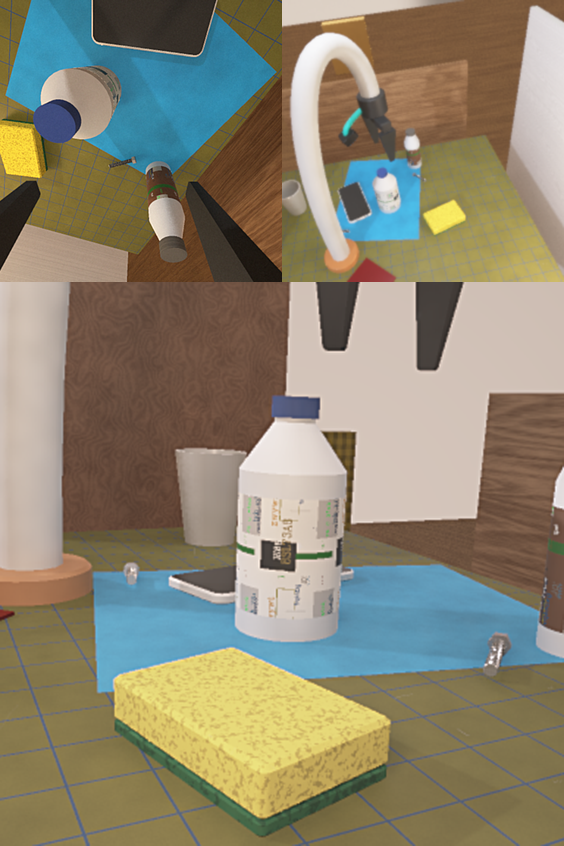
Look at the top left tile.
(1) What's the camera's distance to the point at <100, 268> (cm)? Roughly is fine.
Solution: The point at <100, 268> sits about 48 cm away.
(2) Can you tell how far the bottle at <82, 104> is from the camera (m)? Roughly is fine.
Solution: About 0.12 m from the camera.
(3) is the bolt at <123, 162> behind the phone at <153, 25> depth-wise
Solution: Yes.
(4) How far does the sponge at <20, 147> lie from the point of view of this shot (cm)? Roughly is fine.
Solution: Looks like 25 cm.
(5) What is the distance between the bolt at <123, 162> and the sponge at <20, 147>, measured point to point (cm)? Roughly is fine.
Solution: That's roughly 18 cm.
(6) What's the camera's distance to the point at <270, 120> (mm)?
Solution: Depth: 544 mm.
